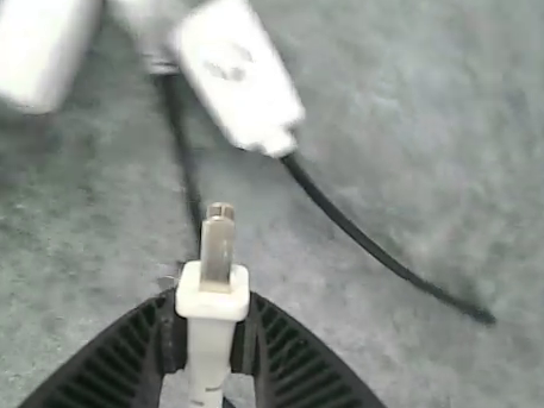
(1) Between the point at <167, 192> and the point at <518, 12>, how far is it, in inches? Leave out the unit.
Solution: 6.2
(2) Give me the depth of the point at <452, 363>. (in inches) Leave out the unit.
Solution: 9.9
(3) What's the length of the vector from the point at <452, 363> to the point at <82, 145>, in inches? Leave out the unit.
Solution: 7.5
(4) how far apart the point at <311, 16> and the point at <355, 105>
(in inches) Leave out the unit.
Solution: 1.5
